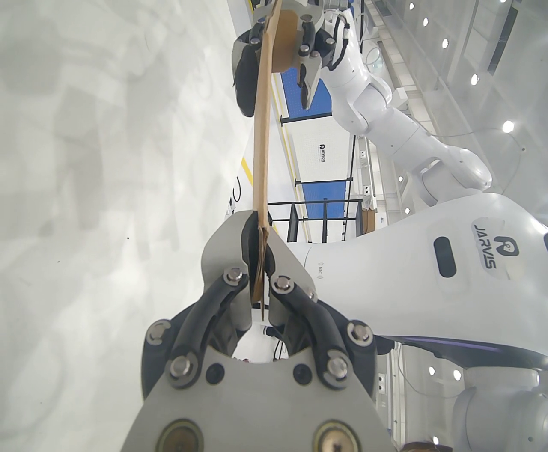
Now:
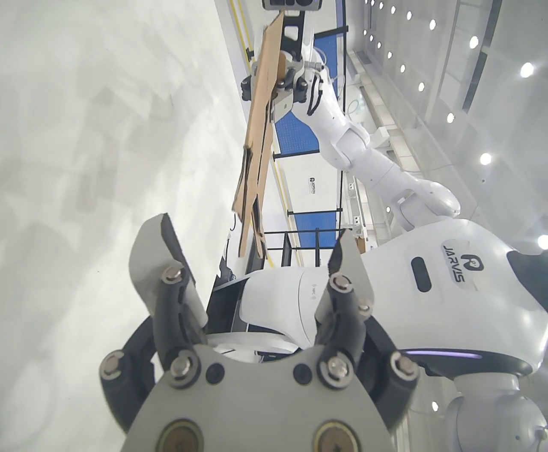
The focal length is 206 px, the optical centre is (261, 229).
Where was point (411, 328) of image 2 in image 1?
[427, 315]
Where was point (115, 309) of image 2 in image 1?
[88, 302]
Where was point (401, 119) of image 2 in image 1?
[421, 80]
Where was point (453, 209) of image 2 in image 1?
[484, 181]
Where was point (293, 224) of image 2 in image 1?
[301, 194]
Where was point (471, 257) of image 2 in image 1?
[506, 239]
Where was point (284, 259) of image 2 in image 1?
[291, 231]
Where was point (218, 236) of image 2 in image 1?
[215, 209]
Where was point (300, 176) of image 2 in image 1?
[309, 142]
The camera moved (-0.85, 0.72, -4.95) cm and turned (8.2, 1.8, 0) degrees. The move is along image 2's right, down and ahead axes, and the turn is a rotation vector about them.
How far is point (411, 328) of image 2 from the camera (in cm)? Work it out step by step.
Same point in image 1: (427, 315)
Lens distortion: too large to triangulate
Depth ≈ 34.6 cm
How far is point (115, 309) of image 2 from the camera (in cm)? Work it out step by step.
Same point in image 1: (88, 302)
Lens distortion: too large to triangulate
Depth ≈ 21.7 cm
